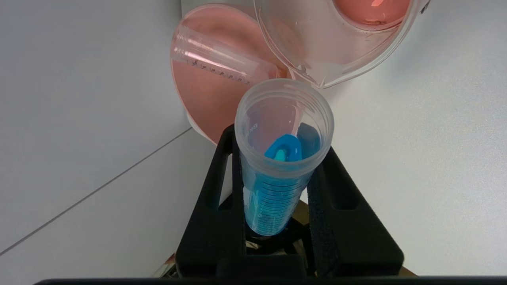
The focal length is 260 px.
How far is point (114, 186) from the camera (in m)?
0.37
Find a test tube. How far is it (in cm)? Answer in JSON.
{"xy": [199, 50], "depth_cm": 22.8}
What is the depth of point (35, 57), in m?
0.22
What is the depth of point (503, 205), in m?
0.22
